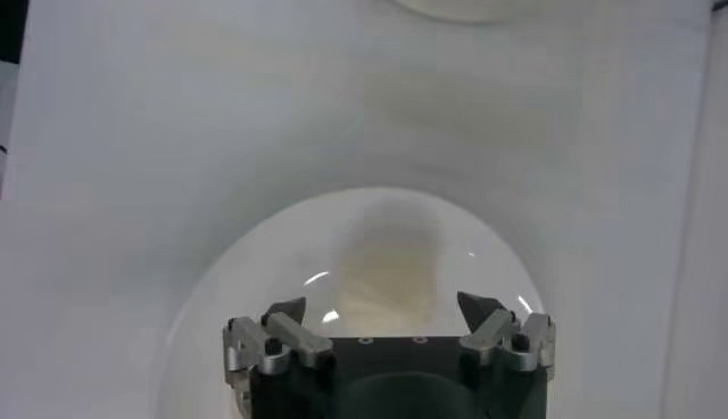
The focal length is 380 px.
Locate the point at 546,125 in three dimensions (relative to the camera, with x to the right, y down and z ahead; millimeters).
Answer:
(164, -83, 341)

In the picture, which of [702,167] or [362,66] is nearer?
[362,66]

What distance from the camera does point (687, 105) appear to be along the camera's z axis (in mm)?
378

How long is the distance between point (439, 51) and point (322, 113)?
0.376 feet

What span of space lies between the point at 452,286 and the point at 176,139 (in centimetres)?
24.1

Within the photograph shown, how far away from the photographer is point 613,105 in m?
0.358

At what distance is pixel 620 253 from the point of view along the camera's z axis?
36.3 centimetres

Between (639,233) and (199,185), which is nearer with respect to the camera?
(199,185)

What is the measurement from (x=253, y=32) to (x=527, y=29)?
23.9 cm

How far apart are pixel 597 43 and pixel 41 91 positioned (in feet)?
1.499

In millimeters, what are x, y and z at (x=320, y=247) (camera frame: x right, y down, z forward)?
(-35, 24, 284)

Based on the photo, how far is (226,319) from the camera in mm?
269

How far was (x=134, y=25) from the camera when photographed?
26.1cm

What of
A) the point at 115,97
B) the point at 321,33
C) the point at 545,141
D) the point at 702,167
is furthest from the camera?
the point at 702,167

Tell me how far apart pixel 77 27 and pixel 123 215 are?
0.131 meters

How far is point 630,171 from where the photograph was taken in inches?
14.35

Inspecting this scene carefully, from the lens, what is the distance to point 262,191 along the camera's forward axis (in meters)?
0.283

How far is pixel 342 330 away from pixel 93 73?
0.838ft

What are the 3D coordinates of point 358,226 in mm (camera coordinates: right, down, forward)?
(-6, 7, 288)

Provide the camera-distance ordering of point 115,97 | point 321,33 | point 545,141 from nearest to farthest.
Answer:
point 115,97 → point 321,33 → point 545,141

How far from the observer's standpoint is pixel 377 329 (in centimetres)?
30.1

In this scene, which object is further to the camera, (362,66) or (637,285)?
(637,285)

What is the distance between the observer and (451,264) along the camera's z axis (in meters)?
0.309
